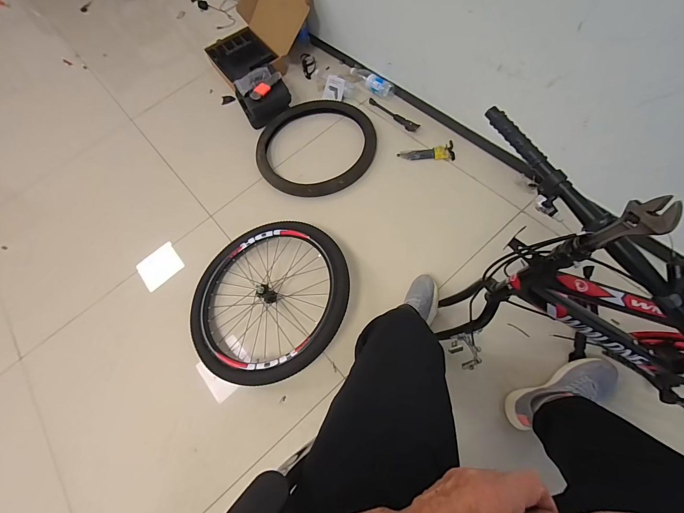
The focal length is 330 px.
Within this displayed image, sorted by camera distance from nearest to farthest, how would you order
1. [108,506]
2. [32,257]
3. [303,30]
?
[108,506], [32,257], [303,30]

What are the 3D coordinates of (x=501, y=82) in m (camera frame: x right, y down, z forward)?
(0.475, -0.517, 0.980)

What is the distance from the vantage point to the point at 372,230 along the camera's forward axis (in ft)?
3.75

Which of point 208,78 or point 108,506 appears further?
point 208,78

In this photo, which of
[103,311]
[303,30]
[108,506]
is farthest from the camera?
[303,30]

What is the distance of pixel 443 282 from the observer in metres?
1.04

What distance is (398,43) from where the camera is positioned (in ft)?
4.07

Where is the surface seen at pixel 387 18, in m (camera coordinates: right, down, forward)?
(0.173, -0.897, 1.247)

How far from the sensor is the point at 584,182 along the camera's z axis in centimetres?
92.5

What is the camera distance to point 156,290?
110.5cm

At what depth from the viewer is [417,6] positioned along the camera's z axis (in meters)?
1.13

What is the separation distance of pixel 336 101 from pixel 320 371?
1.09 metres

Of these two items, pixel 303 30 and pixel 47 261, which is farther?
pixel 303 30

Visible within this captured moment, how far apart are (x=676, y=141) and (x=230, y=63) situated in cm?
173.7

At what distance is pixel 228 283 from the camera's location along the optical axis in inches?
45.29

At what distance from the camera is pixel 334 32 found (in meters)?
1.47

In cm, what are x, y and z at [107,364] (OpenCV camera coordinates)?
(-77.3, 35.6, 108.8)

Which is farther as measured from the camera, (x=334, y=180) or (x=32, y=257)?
(x=32, y=257)

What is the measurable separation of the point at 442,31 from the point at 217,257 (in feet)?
3.52

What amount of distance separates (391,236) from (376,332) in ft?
2.20

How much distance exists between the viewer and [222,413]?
0.98 meters

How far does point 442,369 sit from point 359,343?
0.446ft

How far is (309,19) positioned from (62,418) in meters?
1.84
